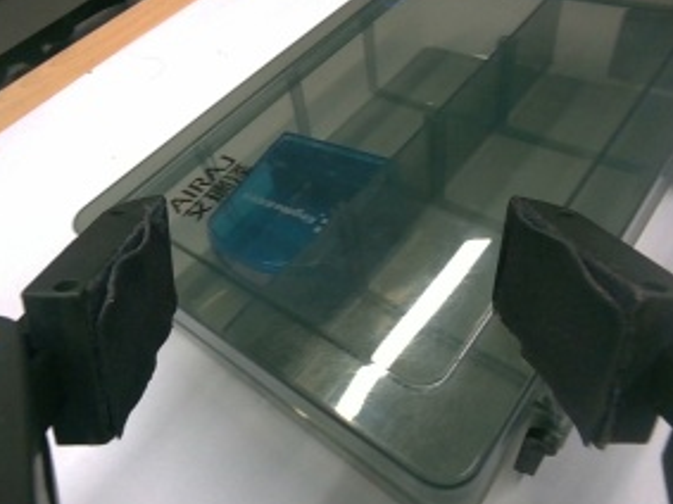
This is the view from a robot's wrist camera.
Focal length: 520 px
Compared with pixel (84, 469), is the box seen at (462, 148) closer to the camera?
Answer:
No
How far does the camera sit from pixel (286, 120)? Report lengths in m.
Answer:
Approximately 0.21 m.
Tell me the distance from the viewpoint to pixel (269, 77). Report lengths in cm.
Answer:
Roughly 20 cm.
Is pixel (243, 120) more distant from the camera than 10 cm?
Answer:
Yes
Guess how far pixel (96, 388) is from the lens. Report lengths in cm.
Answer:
It's roughly 7 cm from the lens.
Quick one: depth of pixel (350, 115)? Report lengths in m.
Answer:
Maybe 0.24 m.
